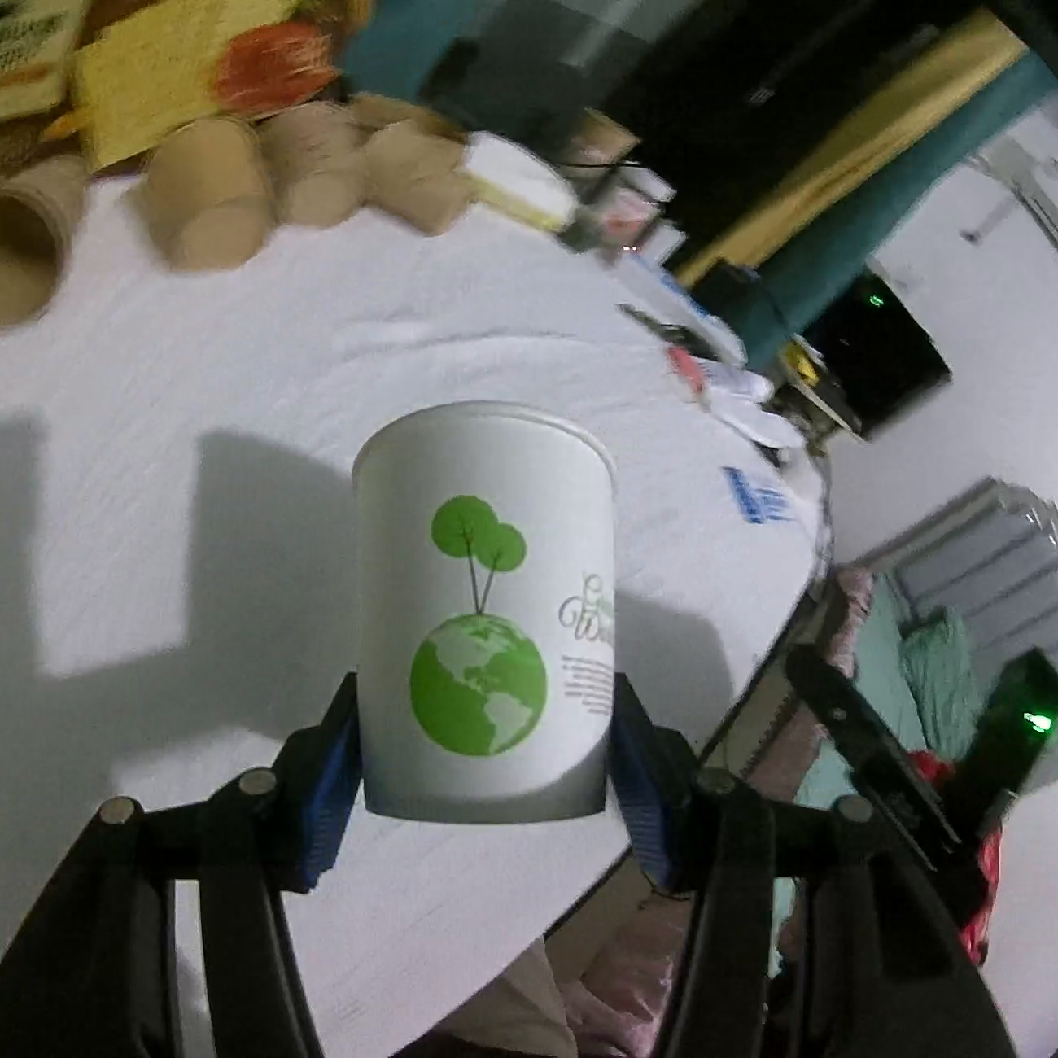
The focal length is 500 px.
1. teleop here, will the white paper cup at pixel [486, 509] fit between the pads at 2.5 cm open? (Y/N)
N.
